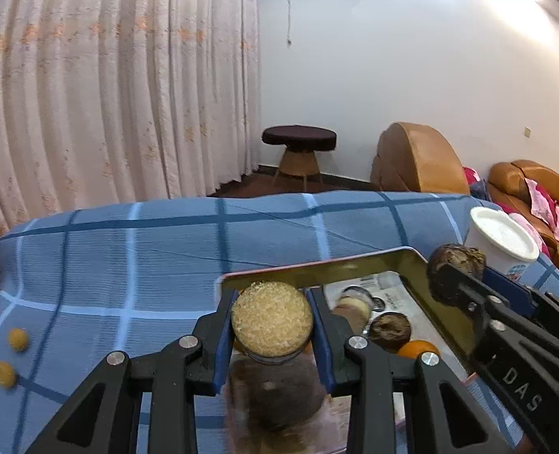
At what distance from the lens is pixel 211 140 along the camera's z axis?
5.745 feet

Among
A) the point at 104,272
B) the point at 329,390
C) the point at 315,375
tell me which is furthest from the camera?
the point at 104,272

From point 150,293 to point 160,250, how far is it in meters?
0.048

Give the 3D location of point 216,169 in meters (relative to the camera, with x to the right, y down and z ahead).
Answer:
(-0.508, -0.469, 1.938)

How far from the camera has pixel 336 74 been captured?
1.938m

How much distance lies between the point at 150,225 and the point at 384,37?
2413mm

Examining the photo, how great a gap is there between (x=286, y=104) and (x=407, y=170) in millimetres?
1586

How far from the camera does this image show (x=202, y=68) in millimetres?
1382

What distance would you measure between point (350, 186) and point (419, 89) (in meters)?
1.210

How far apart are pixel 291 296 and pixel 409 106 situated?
240.8 centimetres

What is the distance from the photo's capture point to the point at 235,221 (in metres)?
0.260

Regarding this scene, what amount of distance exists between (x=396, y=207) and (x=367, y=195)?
4.1cm

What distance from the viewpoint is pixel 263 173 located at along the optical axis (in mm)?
2507

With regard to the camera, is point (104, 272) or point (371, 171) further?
point (371, 171)

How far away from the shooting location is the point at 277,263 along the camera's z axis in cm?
24.9

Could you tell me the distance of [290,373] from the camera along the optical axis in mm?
121

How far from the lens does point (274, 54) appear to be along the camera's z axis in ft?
6.475

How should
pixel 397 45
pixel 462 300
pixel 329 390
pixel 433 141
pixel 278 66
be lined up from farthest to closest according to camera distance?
pixel 278 66 → pixel 397 45 → pixel 433 141 → pixel 462 300 → pixel 329 390

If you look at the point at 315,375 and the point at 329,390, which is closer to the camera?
the point at 329,390

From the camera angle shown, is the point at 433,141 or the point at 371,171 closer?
the point at 433,141

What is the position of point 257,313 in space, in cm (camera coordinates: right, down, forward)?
(-0.8, 3.3, 9.1)

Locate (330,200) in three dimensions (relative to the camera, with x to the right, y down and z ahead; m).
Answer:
(0.060, -0.031, 0.287)

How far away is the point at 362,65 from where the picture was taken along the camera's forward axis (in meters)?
1.806
